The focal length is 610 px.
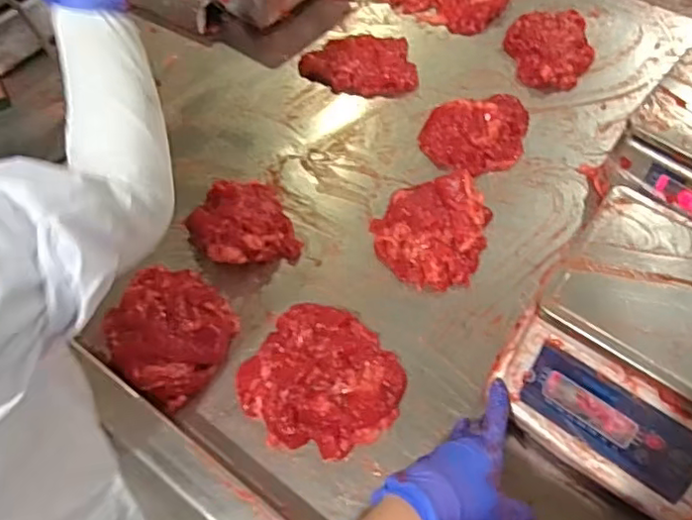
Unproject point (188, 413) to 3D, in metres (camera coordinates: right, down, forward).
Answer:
(-0.153, 0.151, 0.679)

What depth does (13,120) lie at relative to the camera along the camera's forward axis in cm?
92.8

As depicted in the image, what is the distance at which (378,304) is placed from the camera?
0.718 m

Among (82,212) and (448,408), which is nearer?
(82,212)

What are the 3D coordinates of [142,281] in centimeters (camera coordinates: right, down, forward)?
(-22.4, 1.9, 74.6)

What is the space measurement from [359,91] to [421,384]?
45.9 centimetres

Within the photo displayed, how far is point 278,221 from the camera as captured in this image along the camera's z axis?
2.521ft

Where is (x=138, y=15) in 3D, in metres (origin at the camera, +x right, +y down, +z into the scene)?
(-0.344, -0.419, 1.052)

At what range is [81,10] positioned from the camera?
0.503 meters

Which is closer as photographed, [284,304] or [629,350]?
[629,350]

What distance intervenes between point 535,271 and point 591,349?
0.195 meters

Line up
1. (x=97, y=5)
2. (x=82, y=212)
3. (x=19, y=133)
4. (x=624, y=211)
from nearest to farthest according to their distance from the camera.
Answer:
1. (x=82, y=212)
2. (x=97, y=5)
3. (x=624, y=211)
4. (x=19, y=133)

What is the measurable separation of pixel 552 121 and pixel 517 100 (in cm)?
6.1

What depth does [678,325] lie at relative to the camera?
50.7 cm

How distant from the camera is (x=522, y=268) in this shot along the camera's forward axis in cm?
71.7

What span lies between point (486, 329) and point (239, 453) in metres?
0.285

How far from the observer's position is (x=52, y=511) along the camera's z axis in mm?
598

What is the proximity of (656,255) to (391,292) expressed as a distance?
302 millimetres

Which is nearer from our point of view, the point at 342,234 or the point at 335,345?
the point at 335,345

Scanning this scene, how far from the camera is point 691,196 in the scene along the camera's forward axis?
67.0 cm

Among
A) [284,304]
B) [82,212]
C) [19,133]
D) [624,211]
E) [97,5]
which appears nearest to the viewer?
[82,212]

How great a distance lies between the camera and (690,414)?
49.2cm

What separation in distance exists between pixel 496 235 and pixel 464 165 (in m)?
0.113
